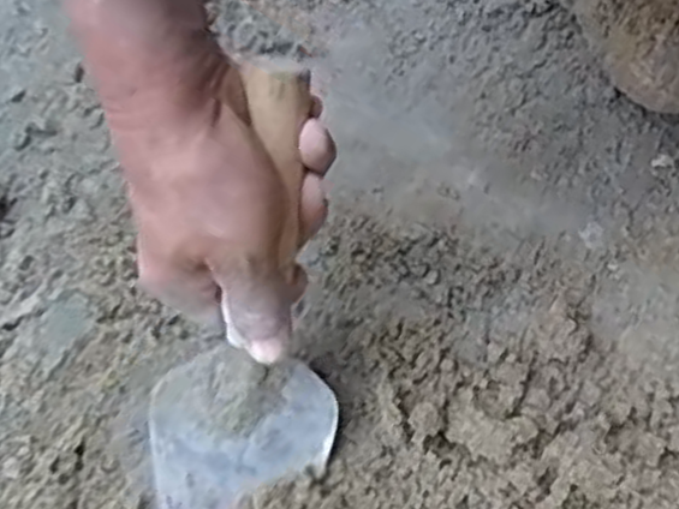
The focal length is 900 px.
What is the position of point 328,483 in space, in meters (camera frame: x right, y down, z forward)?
(-0.002, 0.117, 0.483)

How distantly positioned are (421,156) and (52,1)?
230 millimetres

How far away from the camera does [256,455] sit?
48.2cm

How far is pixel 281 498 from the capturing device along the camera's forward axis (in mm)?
475

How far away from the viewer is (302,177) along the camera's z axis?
41.5cm

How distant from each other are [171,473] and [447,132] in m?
0.24

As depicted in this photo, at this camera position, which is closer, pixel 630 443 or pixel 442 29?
pixel 630 443

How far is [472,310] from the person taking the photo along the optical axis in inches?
19.98

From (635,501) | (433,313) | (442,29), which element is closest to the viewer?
(635,501)

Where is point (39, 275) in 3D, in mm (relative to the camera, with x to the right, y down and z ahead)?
(-149, 10, 536)

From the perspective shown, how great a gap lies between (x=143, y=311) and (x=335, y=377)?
0.11 m

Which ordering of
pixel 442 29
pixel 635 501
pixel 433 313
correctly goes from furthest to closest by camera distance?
pixel 442 29 → pixel 433 313 → pixel 635 501

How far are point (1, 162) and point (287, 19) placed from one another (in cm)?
17.7

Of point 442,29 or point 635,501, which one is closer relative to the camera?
point 635,501

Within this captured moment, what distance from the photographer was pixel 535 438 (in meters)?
0.47

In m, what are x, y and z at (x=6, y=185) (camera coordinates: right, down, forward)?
(-0.171, -0.038, 0.557)

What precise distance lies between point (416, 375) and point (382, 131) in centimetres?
15.2

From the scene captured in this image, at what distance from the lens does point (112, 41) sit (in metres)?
0.36

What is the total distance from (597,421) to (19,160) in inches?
13.75

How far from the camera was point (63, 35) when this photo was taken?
577 mm

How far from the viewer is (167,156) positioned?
37.0 cm

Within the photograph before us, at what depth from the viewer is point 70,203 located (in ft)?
1.80
